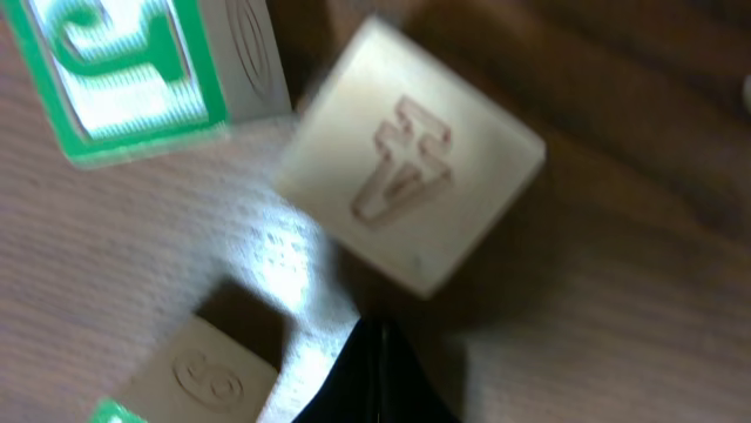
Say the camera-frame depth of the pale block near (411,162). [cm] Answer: 5.2 cm
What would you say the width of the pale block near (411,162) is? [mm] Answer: 30 mm
